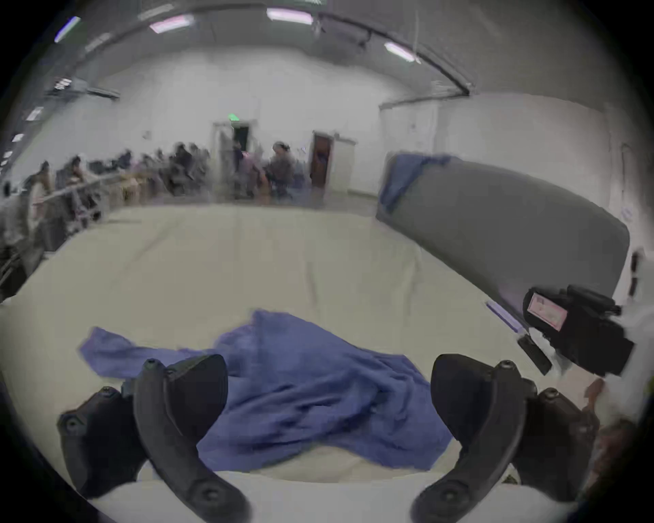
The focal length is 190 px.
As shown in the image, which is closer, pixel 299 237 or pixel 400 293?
pixel 400 293

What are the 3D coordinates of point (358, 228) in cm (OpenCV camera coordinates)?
(17.8, -19.1, 108.2)

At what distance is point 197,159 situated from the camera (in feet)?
11.838

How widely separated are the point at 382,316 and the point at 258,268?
36.0cm

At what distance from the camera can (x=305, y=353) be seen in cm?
30.2

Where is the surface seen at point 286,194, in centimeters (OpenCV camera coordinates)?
(-96.9, -161.3, 436.1)

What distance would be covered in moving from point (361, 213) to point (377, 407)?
4384mm

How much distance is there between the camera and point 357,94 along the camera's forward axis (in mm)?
5430

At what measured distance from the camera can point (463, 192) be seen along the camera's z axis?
2.275 feet

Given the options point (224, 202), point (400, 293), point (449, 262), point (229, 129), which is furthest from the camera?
point (229, 129)

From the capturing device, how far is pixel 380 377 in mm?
265

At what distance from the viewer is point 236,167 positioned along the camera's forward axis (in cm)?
313.2

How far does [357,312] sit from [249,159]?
416.1cm

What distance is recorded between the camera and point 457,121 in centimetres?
500.8

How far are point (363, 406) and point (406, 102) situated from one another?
24.350 ft

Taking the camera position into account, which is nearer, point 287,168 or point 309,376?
point 309,376

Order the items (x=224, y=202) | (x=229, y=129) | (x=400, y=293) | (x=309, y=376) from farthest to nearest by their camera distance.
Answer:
(x=229, y=129) > (x=224, y=202) > (x=400, y=293) > (x=309, y=376)

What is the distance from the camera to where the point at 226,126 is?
192.01 inches

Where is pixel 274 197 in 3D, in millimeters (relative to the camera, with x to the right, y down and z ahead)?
(-1200, -1452, 4130)

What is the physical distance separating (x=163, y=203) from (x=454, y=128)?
370.27 inches

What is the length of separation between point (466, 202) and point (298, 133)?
6789mm

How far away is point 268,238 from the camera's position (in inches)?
29.29
